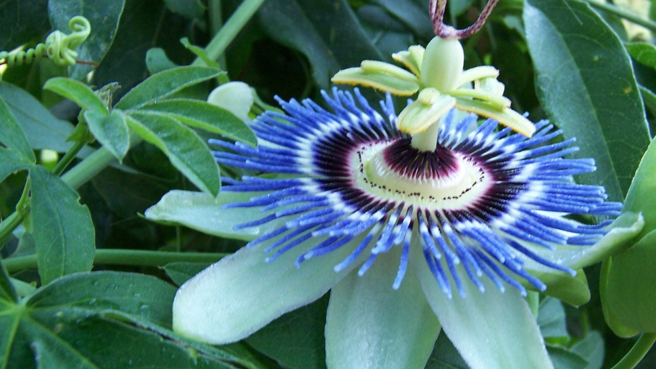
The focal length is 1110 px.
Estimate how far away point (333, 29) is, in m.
0.219
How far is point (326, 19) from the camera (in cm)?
22.0
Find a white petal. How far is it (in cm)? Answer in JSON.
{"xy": [376, 344], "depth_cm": 15.3}
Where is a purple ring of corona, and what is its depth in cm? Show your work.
Position in the image: (399, 213)
Edge pixels: (218, 159), (617, 213)
Span in pixels = √((617 − 218)² + (213 − 159)²) = 403 px
True span ≈ 6.3 cm
Distance from the camera = focal length × true span / span in pixels = 1110 × 6.3 / 403 = 17.4 cm
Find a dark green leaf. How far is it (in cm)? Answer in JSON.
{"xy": [588, 87], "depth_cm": 18.9}
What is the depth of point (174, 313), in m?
0.146
